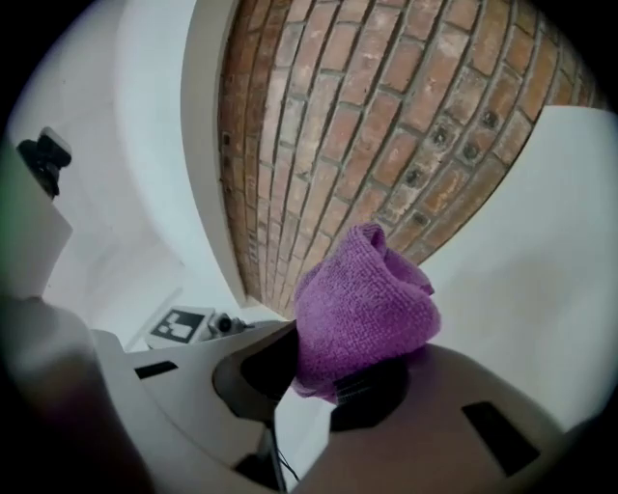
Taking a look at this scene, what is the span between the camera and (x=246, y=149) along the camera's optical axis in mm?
353

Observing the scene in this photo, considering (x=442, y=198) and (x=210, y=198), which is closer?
(x=442, y=198)

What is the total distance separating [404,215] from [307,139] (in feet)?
0.901

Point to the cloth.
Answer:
(367, 299)

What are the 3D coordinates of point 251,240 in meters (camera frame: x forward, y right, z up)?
(0.639, -0.283, 0.041)

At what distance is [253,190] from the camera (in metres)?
0.445

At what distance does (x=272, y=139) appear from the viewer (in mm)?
309

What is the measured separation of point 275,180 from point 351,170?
0.217m

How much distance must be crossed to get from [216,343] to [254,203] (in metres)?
0.496

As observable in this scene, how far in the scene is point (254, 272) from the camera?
33.76 inches

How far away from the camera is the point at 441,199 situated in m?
0.229

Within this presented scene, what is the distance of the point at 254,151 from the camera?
0.351m

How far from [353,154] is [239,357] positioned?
1.120 ft

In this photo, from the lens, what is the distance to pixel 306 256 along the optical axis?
1.742ft

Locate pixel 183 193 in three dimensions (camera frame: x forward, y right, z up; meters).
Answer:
(0.375, -0.432, 0.188)

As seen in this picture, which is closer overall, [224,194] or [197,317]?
[197,317]

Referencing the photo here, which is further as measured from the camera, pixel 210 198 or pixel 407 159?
pixel 210 198

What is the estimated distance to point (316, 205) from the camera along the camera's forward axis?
381 millimetres
